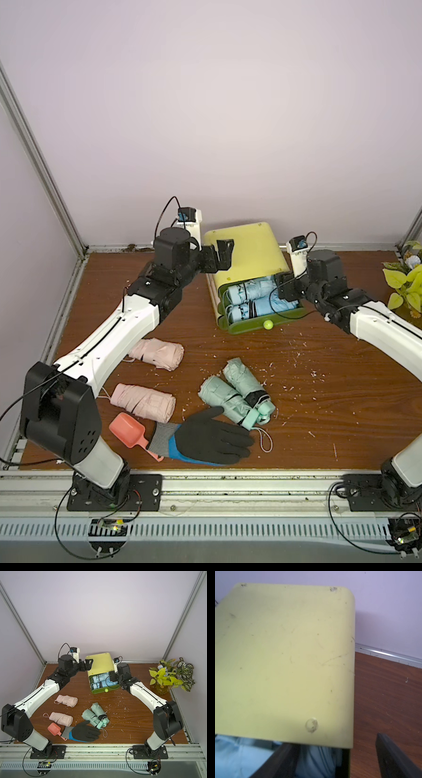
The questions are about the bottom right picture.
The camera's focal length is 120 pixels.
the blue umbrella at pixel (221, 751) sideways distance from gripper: Left: 8 centimeters.
